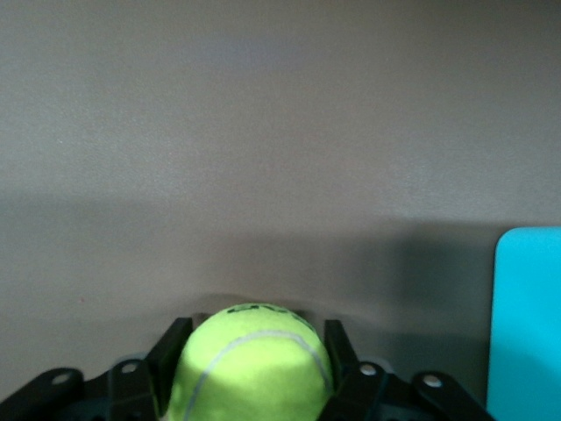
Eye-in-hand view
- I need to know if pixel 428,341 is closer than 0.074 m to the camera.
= nope
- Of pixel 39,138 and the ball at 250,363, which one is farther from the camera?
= pixel 39,138
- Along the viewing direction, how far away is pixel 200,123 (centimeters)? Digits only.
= 16.4
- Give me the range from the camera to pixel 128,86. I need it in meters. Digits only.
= 0.162
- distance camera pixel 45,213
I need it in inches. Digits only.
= 6.2
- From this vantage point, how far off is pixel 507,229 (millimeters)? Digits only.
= 177
